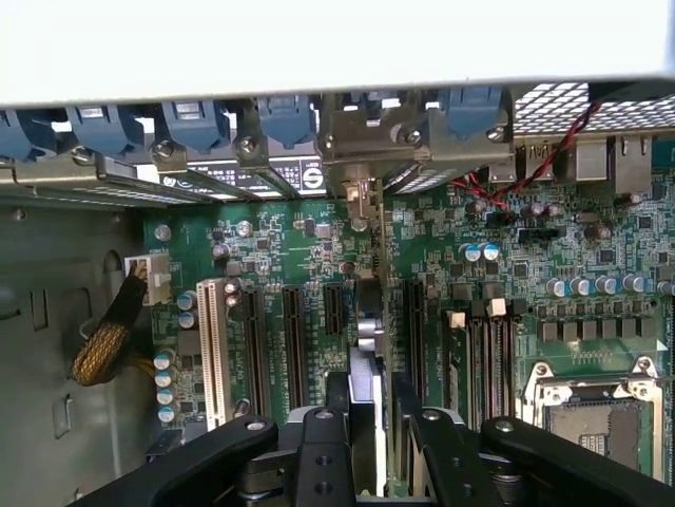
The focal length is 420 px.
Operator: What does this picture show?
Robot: A black gripper reaches into an open computer case, around a card standing upright from a green circuit board with slots, cables and a processor socket.
Operator: Distance of the motherboard @ <307, 265> from camera < 9cm? Write 1 for yes and 0 for no.
Robot: 0
Operator: I need to know if the spot at pixel <95, 449> is closer than 10cm to the camera. Write 1 for yes and 0 for no.
Robot: 0
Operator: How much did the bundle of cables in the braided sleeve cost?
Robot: The photo can't tell us what it cost.
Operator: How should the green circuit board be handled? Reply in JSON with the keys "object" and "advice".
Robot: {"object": "green circuit board", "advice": "Make sure the power is off, guard against static, and avoid pressing on the small components or scraping the board."}
Operator: Report the depth value at the spot at pixel <434, 297>. In centimetres, please. Leave out the unit.
Robot: 21.5
